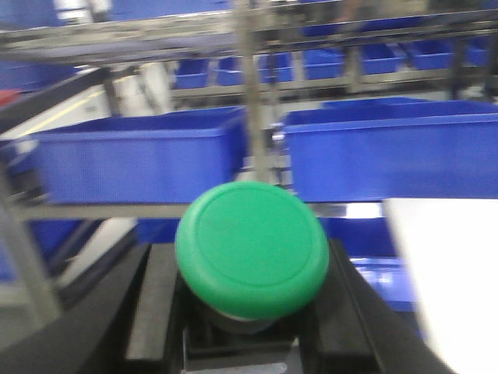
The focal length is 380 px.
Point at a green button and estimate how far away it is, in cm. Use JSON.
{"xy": [250, 248], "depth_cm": 8.7}
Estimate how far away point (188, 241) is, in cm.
8.7
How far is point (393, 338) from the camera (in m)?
0.076
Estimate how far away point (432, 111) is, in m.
1.035
